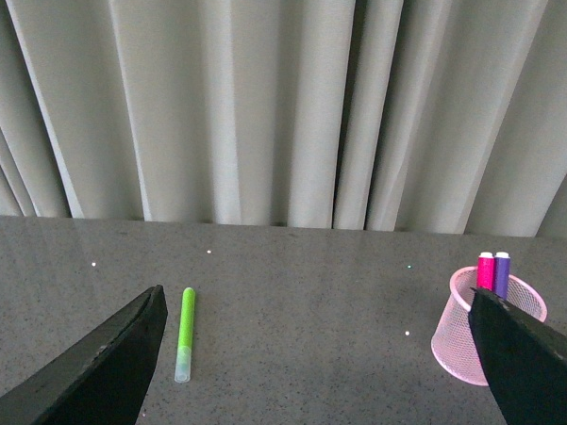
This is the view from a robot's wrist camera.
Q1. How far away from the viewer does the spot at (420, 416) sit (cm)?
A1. Around 36.6 cm

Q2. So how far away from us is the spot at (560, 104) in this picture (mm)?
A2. Around 558 mm

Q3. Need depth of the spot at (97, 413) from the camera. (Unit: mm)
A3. Around 68 mm

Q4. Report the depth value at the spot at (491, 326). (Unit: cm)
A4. Around 9.0 cm

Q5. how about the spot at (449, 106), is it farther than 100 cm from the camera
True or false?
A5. False

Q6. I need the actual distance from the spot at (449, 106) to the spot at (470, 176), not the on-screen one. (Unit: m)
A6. Around 0.119 m

